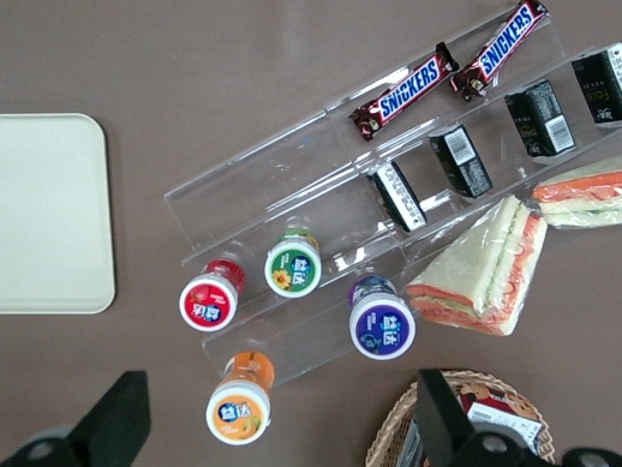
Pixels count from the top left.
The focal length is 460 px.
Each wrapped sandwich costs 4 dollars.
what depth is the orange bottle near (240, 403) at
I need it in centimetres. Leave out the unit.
40.7
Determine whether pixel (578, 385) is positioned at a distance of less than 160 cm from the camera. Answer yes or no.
yes
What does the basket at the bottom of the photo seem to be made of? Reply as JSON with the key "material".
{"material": "wicker"}
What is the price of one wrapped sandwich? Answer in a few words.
4 dollars
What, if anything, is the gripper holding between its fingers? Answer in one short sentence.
The gripper isn't holding anything between its fingers.
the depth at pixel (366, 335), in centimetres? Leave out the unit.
39.5
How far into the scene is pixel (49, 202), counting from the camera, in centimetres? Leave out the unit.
61.3
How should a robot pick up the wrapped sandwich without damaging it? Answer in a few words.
Gently, with a light grip
